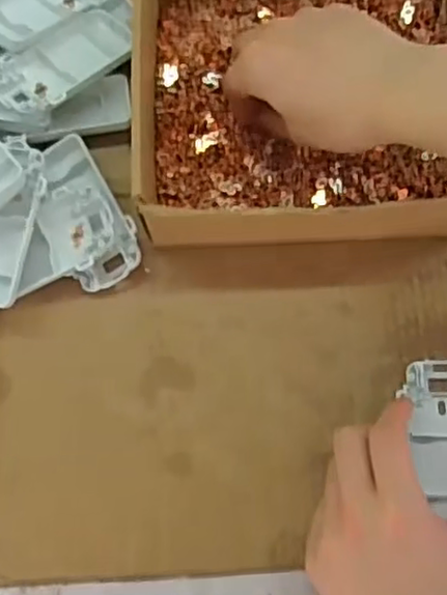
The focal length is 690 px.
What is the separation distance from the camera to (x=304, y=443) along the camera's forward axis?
403 millimetres

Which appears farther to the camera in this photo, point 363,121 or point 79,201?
point 79,201

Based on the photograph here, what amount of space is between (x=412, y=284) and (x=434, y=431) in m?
0.09

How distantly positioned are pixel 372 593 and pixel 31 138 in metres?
0.32

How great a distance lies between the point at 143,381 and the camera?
16.30 inches

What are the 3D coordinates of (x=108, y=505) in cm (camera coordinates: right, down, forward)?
(-6.5, 11.8, 39.9)

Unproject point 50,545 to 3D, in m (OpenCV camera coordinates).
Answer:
(-0.095, 0.138, 0.393)

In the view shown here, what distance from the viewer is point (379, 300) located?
422 mm

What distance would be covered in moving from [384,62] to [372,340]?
0.548 feet

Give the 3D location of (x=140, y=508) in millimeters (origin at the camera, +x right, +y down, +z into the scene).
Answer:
(-47, 120, 399)

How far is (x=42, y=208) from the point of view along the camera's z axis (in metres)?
0.42

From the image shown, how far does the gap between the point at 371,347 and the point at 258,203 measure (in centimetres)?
11.1

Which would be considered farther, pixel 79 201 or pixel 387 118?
pixel 79 201

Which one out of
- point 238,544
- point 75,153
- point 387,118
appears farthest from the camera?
point 75,153

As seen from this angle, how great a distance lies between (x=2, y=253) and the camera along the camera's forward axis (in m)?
0.40

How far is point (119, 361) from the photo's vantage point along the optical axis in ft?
1.37

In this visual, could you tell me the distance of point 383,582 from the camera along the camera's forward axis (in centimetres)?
33.8

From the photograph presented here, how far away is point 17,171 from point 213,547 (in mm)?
240

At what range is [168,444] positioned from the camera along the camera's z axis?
1.329ft

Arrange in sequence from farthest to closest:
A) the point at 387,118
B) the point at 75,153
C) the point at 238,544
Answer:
the point at 75,153, the point at 238,544, the point at 387,118

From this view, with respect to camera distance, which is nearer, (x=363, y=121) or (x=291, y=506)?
(x=363, y=121)

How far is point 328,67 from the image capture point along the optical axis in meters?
0.34
